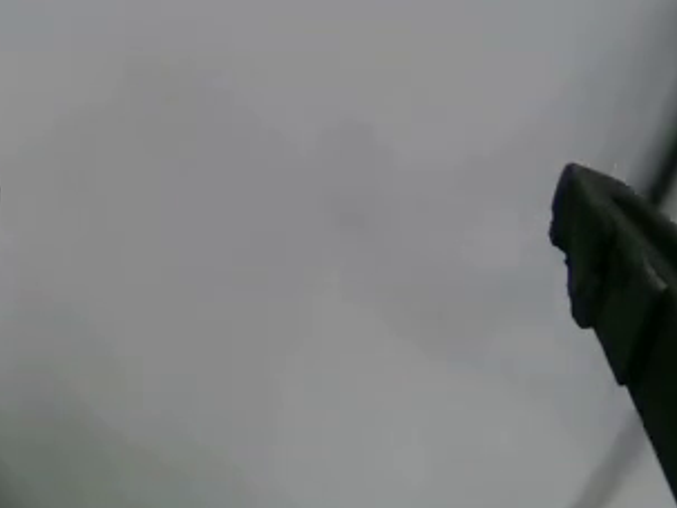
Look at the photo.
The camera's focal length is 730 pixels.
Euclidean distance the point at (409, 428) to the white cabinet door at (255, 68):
0.189 meters.
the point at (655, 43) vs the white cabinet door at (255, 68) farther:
The white cabinet door at (255, 68).
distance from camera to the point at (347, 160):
0.277 meters.
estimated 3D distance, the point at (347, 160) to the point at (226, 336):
0.124 meters.
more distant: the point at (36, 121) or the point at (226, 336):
The point at (226, 336).
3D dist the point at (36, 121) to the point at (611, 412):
0.274 meters.
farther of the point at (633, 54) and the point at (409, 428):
The point at (409, 428).
